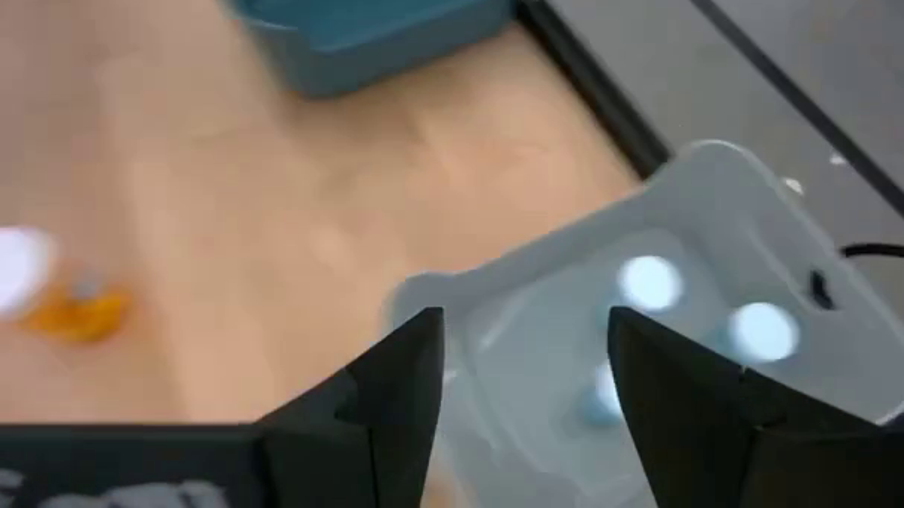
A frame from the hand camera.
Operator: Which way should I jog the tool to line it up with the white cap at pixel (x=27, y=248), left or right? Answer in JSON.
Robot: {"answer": "left"}
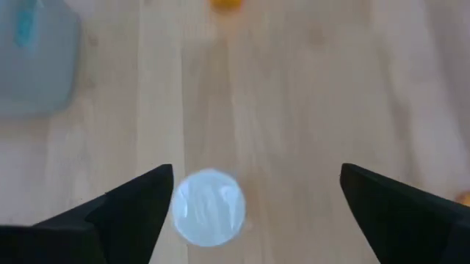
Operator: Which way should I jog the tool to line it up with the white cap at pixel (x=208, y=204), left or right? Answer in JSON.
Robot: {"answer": "left"}
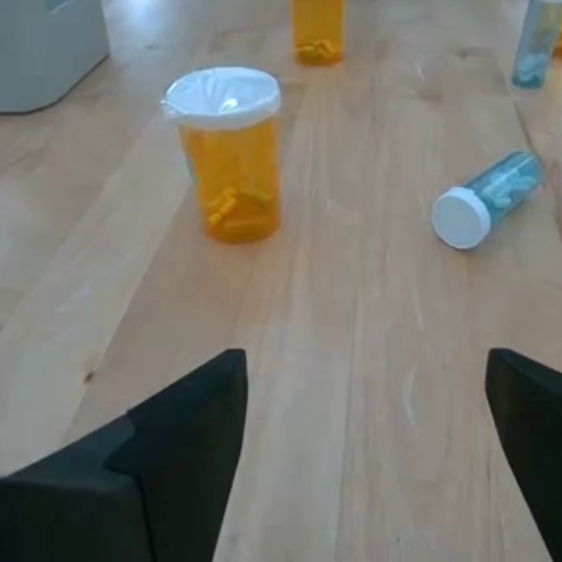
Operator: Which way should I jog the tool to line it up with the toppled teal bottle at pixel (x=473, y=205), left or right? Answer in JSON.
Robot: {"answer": "right"}
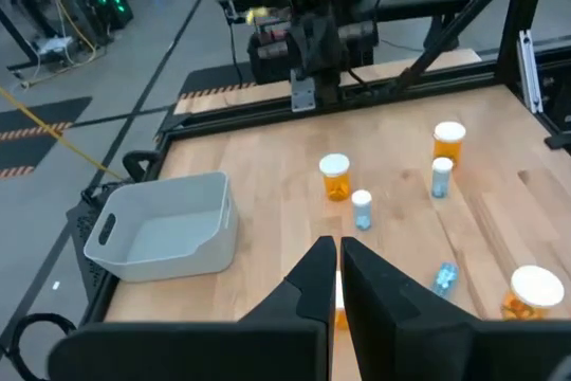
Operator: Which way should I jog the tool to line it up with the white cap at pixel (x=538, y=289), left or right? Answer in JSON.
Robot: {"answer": "right"}
